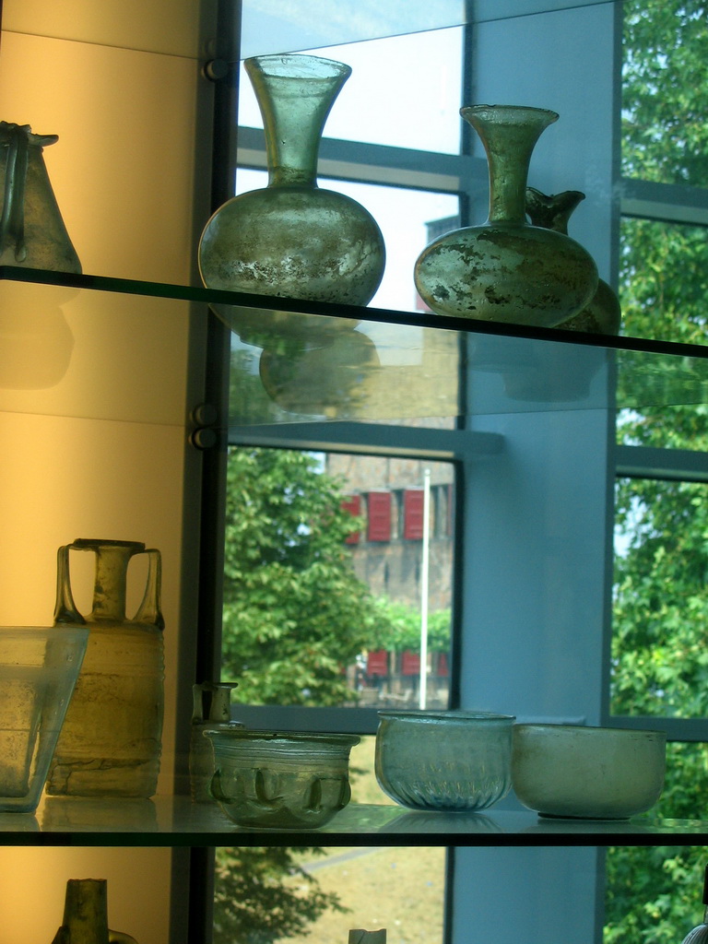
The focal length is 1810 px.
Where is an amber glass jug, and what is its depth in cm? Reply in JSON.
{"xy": [112, 680], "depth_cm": 150.3}
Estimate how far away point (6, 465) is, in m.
1.76
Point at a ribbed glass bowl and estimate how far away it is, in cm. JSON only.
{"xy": [443, 758], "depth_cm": 151.1}
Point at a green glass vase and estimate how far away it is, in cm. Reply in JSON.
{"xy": [293, 204], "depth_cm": 151.4}
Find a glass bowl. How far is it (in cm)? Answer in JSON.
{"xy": [279, 777], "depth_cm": 142.0}
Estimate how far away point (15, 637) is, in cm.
142.2
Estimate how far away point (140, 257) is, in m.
1.84
